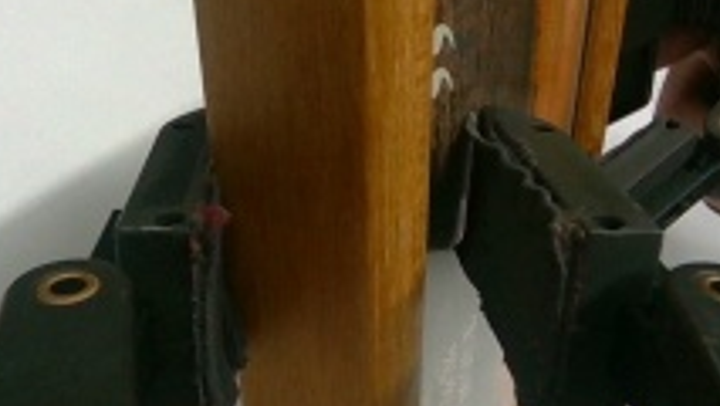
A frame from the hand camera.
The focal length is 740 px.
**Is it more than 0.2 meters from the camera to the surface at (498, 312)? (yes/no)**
no

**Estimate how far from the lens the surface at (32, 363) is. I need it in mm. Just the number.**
58

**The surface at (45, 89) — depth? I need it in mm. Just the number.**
245

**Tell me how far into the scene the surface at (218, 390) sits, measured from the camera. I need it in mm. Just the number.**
79

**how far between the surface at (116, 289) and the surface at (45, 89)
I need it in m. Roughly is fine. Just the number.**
0.20

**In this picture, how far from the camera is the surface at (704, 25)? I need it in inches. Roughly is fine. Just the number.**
8

